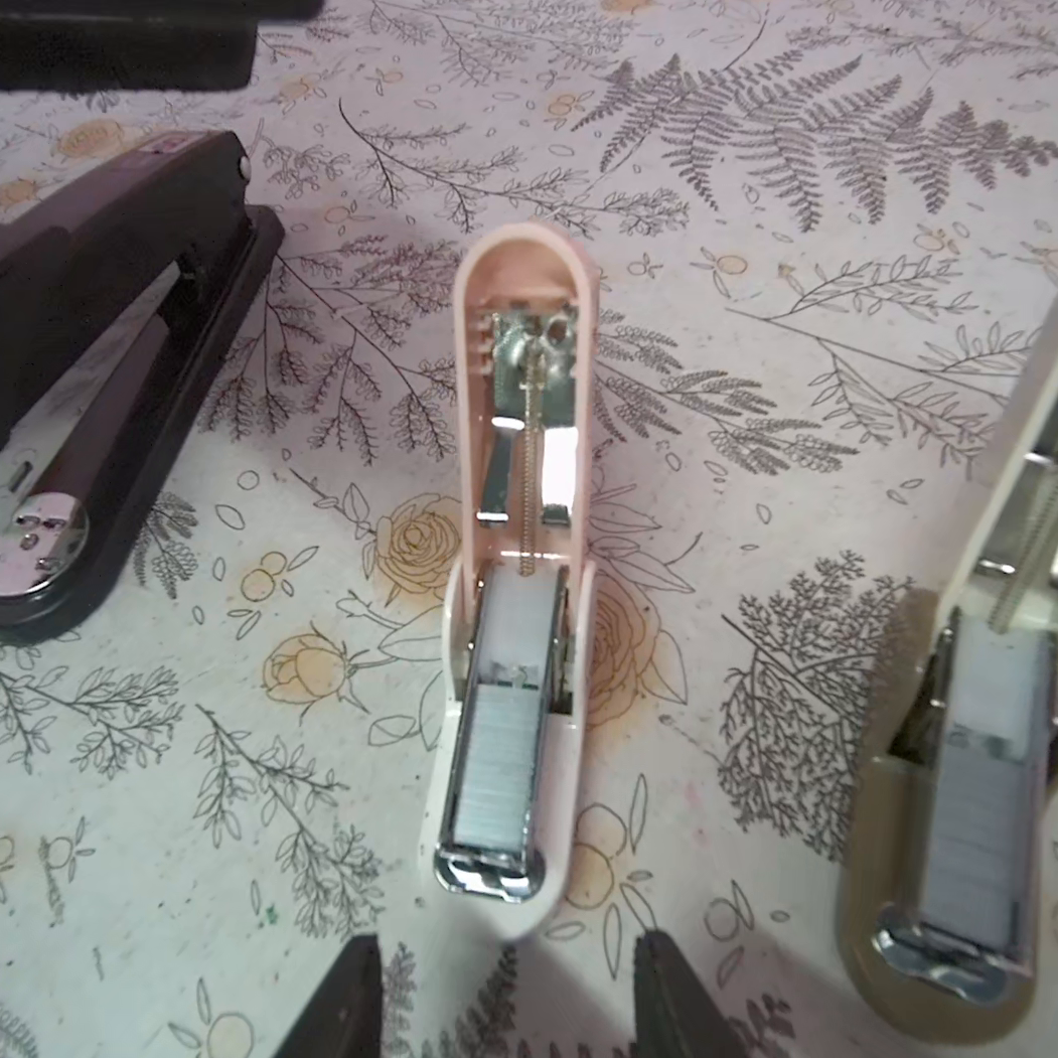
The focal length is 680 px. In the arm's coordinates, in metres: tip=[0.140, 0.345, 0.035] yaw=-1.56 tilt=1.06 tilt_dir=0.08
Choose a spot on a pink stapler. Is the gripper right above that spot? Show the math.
Pink stapler: at (510, 647)
Spot straight below the gripper: (517, 990)
Offset right in the image ≈ 0.003 m
Offset up in the image ≈ 0.050 m
Image right, in the arm's axes = (cos(yaw), sin(yaw)) = (cos(-1.56), sin(-1.56)) = (0.011, -1.000)
Image up, in the arm's axes = (-sin(yaw), cos(yaw)) = (1.000, 0.011)
Move = offset right × image right + offset up × image up = 0.003 × (0.011, -1.000) + 0.050 × (1.000, 0.011) = (0.050, -0.002) m
Goal = tip + move = (0.140, 0.345) + (0.050, -0.002) = (0.190, 0.343) m
Length of the move = √(0.050² + (-0.002)²) = 0.050 m
Lined up (within 0.02 m)? 0.050 ≥ 0.02, so no
